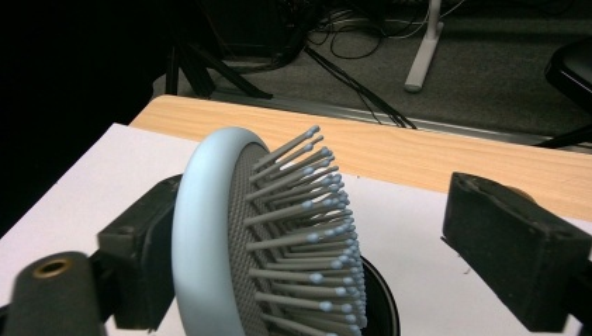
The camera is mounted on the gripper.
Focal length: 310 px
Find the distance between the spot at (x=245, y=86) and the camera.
roughly 145.4 cm

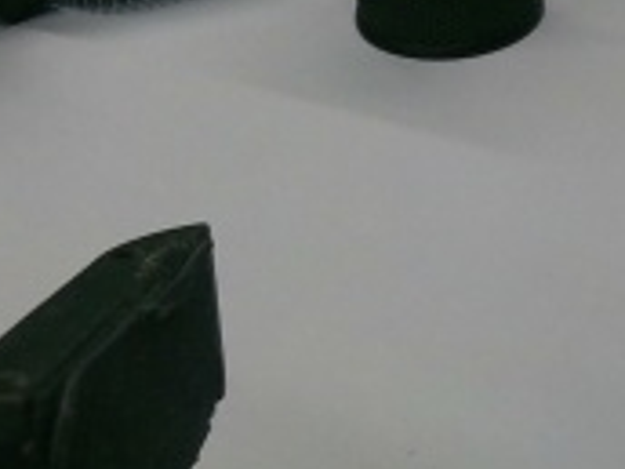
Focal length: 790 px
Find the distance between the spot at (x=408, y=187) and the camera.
roughly 26.3 cm

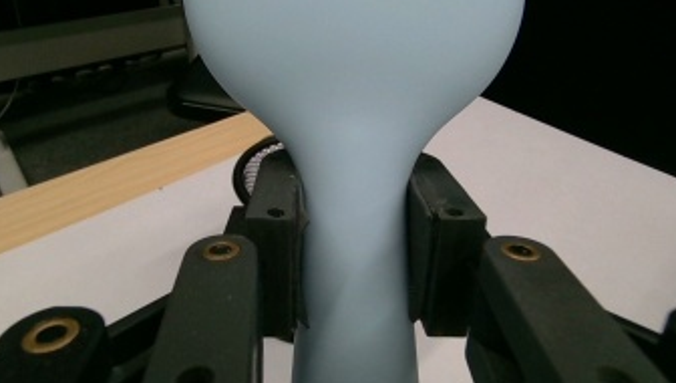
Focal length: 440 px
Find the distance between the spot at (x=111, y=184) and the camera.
roughly 39.7 cm

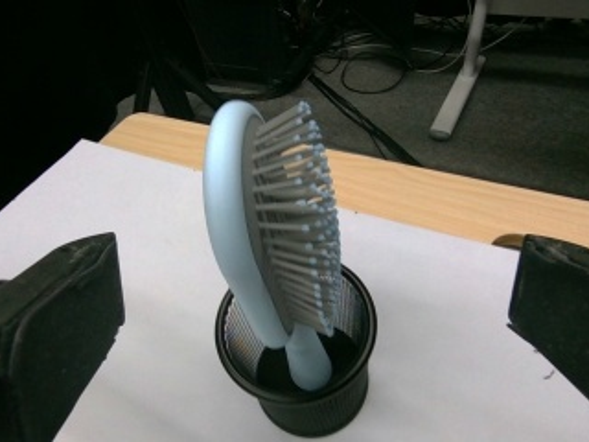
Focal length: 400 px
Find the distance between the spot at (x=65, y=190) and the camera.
roughly 47.8 cm

